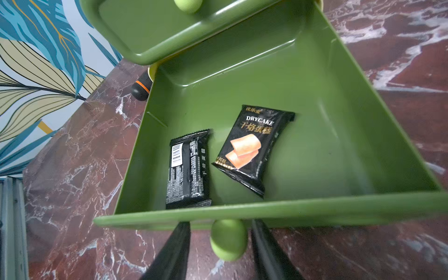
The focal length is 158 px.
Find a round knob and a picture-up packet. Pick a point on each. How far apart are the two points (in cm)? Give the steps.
Round knob: at (227, 240), depth ~ 9.2 cm
Picture-up packet: at (252, 148), depth ~ 14.1 cm
Difference across the image ~ 5.3 cm
Depth difference = 14.1 - 9.2 = 4.9 cm
Straight-line distance = sqrt(difference across the image**2 + depth difference**2) = sqrt(5.3**2 + 4.9**2) = 7.2 cm
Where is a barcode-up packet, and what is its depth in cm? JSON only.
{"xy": [188, 169], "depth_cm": 16.1}
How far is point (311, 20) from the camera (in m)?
0.159
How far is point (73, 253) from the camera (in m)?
0.200
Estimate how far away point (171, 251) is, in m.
0.069
